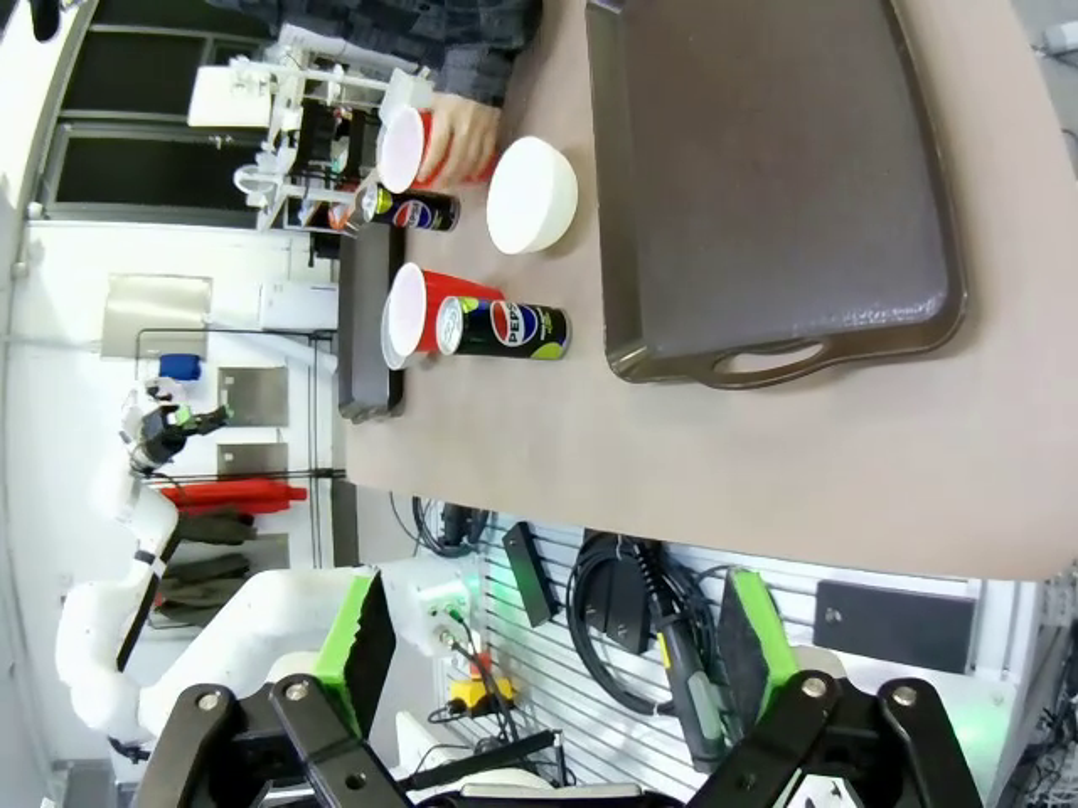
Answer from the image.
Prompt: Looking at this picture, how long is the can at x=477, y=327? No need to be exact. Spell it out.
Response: one hundred twenty-three millimetres

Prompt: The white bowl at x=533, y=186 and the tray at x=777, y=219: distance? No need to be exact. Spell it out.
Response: two hundred forty-two millimetres

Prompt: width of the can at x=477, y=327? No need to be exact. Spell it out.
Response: forty-eight millimetres

